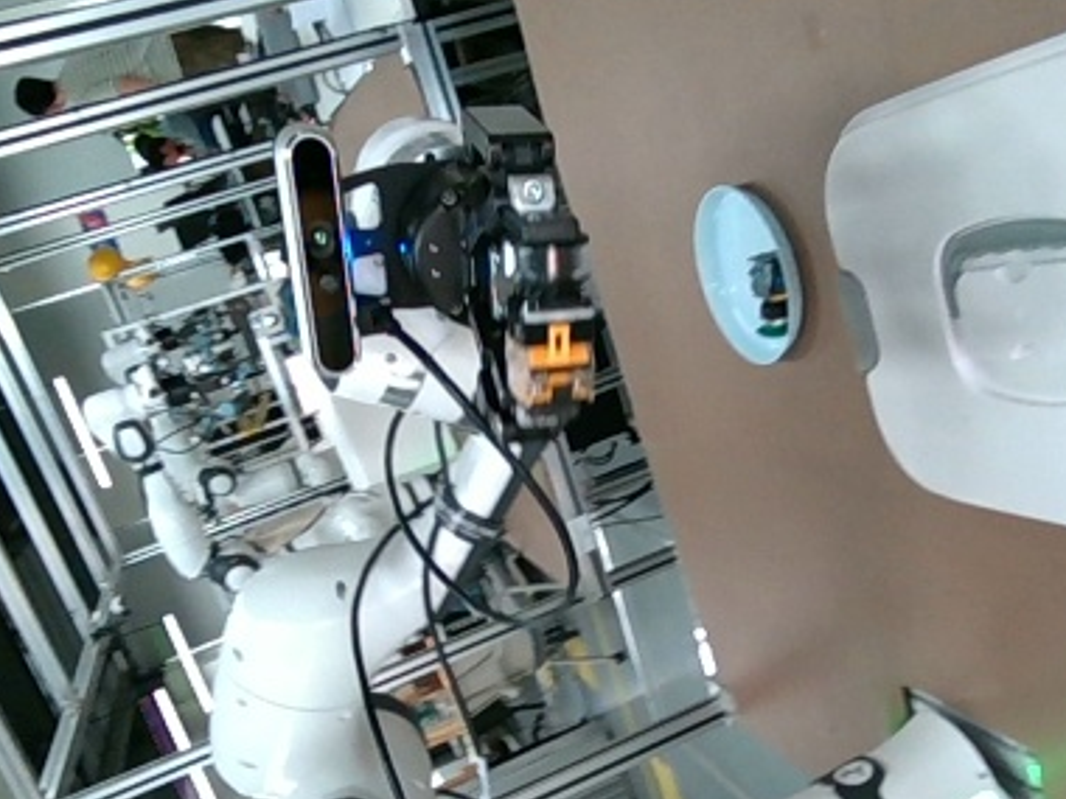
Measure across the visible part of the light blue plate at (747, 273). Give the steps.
Physical span ≈ 18.3 cm
Opposite edges: (723, 185), (774, 363)
Span in the image = √((774 − 723)² + (363 − 185)²) = 185 px
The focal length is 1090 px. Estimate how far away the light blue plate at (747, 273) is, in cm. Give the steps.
Depth = focal length × physical span / span in the image = 1090 × 18.3 / 185 = 107.8 cm
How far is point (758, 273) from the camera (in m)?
1.054
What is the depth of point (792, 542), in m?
1.272
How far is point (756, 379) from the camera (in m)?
1.202
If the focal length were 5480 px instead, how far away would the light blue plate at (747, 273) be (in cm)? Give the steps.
Depth = focal length × physical span / span in the image = 5480 × 18.3 / 185 = 542.1 cm
